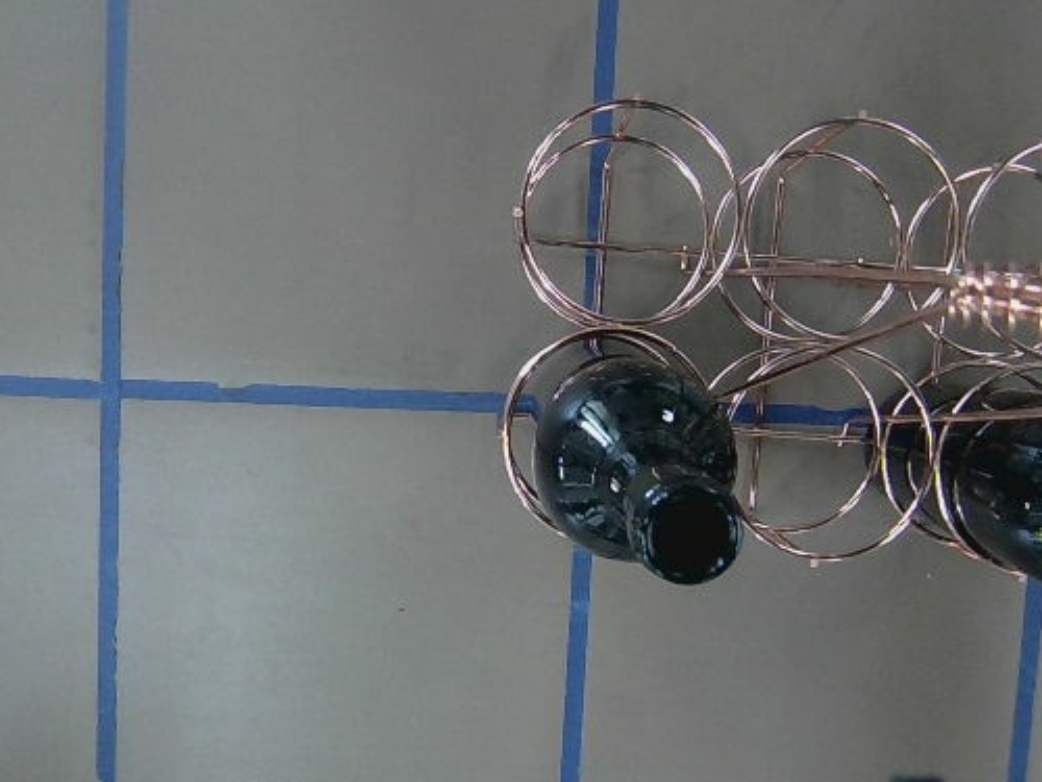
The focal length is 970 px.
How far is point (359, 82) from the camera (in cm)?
48.0
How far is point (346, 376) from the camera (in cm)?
49.3
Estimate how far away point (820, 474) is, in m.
0.50
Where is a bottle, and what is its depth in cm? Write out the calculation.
Location: (632, 441)
Endpoints: (534, 469), (734, 469)
Span in the image = 734 - 534 = 200 px
Actual span ~ 6.9 cm
Depth = focal length * actual span / span in the image = 970 * 6.9 / 200 = 33.5 cm
